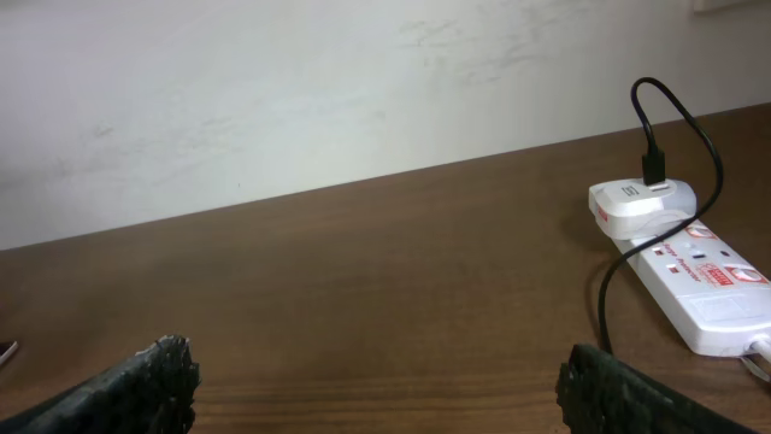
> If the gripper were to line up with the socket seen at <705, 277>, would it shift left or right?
Right
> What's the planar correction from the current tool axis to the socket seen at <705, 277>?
228 millimeters right / 83 millimeters down
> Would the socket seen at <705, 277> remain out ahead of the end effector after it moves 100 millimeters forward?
Yep
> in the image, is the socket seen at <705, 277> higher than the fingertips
Yep
